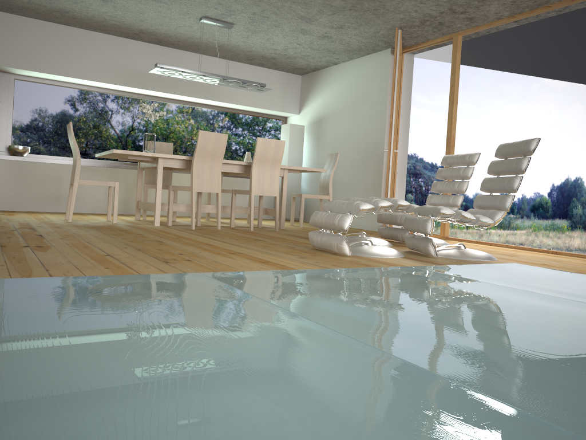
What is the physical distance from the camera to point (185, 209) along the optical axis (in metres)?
5.97

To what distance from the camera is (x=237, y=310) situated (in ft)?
5.74

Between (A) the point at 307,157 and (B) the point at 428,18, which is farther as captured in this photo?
(A) the point at 307,157

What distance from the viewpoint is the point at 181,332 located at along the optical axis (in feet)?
4.74

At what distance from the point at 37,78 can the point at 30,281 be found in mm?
5743

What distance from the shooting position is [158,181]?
5.33 m

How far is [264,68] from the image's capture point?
824 centimetres

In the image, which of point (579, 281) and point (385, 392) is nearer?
point (385, 392)

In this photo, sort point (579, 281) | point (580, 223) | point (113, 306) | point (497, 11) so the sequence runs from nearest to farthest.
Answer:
point (113, 306) < point (579, 281) < point (580, 223) < point (497, 11)

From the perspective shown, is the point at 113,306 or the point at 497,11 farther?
the point at 497,11

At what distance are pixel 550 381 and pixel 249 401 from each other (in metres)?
0.74

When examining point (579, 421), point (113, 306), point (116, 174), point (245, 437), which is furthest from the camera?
point (116, 174)

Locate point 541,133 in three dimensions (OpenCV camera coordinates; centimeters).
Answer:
(248, -71, 506)

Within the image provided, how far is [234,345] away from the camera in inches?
53.3

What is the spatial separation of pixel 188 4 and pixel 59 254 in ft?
12.3

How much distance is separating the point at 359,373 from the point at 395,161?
587cm

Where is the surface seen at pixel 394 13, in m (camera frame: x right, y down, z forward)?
(1.10, -2.08, 5.51)

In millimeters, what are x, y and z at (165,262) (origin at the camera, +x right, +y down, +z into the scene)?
(-696, 316, 2774)

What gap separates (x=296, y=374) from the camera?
1.16 m

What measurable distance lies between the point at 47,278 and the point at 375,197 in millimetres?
2565

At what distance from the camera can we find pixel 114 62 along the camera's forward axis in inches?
275

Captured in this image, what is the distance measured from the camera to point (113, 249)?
10.5ft

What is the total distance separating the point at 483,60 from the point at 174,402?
564 cm
